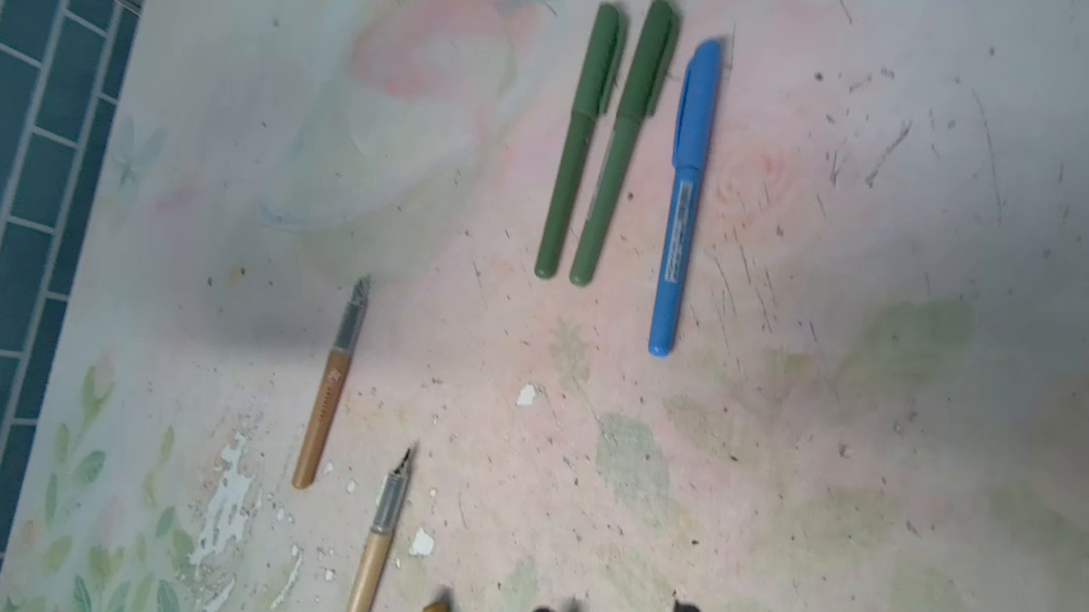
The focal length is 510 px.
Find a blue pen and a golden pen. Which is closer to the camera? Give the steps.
Blue pen: at (703, 73), depth ≈ 23.6 cm
Golden pen: at (379, 541), depth ≈ 27.3 cm
Comparison: 23.6 < 27.3
Closer to the camera: blue pen
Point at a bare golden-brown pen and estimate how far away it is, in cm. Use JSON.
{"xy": [338, 361], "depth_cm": 31.3}
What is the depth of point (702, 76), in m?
0.24
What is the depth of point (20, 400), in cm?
52.8
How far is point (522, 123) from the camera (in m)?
0.29
